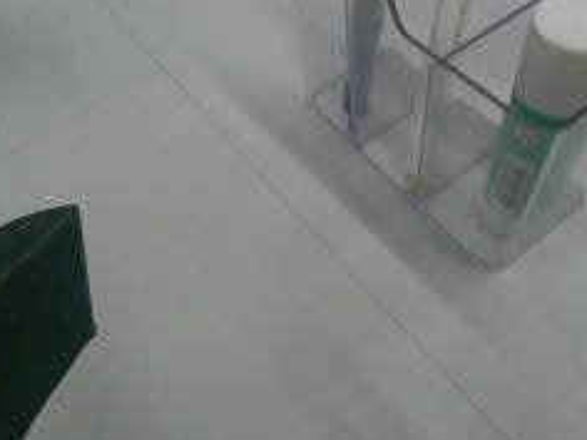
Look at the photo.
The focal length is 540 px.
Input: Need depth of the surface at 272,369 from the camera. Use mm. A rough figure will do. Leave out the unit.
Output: 204
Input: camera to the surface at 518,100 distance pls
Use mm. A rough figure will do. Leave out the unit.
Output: 160
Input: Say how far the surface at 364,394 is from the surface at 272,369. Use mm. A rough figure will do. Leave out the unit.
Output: 35
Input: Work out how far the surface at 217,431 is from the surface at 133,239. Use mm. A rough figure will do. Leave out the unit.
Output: 92
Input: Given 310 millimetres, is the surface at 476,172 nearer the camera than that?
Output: yes
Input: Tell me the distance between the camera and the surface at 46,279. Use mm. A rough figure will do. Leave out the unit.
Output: 76
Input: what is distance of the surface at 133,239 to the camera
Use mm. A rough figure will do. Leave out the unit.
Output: 242
